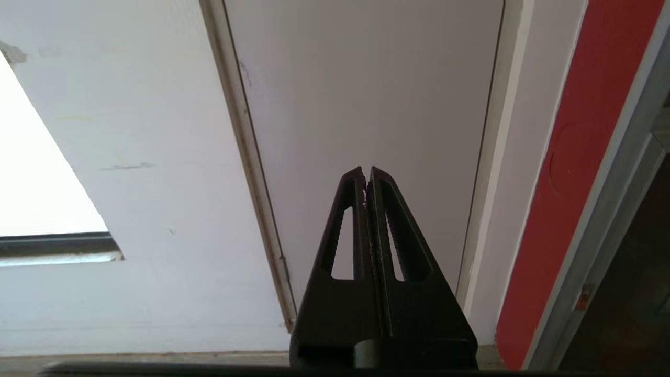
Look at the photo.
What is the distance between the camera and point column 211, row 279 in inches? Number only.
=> 40.8
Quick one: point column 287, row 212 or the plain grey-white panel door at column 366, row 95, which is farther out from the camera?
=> point column 287, row 212
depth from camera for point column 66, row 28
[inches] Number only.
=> 25.6
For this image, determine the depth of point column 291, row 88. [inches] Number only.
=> 28.7
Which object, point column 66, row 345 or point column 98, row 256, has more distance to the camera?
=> point column 66, row 345
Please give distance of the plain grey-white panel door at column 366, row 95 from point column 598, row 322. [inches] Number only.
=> 29.3
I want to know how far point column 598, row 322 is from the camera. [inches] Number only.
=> 30.7
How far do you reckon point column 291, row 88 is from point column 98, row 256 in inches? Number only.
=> 32.5
